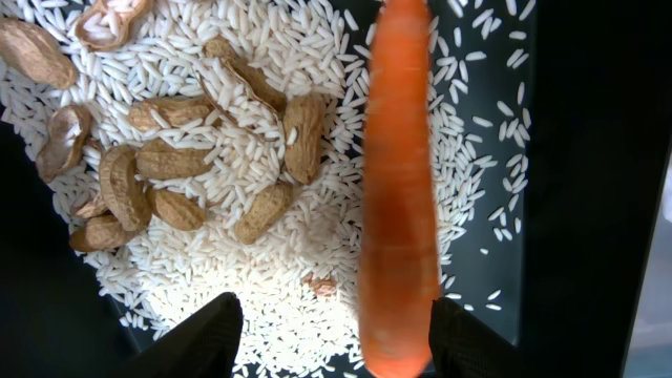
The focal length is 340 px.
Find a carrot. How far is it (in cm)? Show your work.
Position in the image: (397, 285)
Endpoints: (364, 189), (430, 187)
Apparent span = √((430 - 364)² + (189 - 187)²) = 66 px
Actual span ≈ 2.1 cm
Depth = focal length × actual span / apparent span = 340 × 2.1 / 66 = 10.8 cm
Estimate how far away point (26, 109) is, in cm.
10.8
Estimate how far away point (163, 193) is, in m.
0.111
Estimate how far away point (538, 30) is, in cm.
10.7
